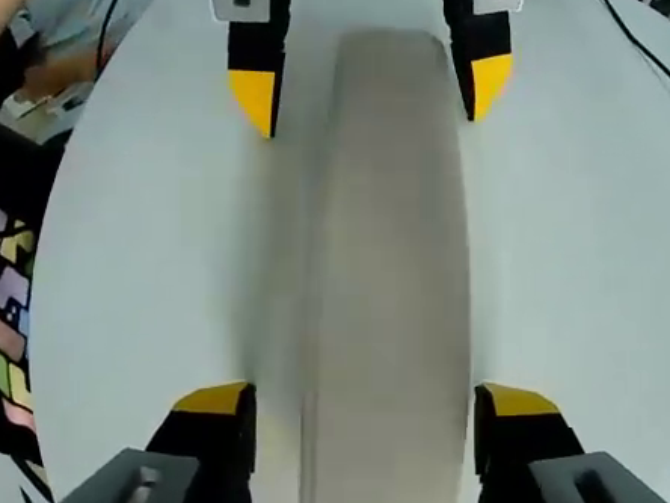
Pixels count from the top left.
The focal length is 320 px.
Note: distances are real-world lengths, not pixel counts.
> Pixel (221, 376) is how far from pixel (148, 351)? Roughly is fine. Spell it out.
Four centimetres.
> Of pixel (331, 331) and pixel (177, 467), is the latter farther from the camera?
No.
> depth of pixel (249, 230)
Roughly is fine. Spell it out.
Fifteen centimetres.
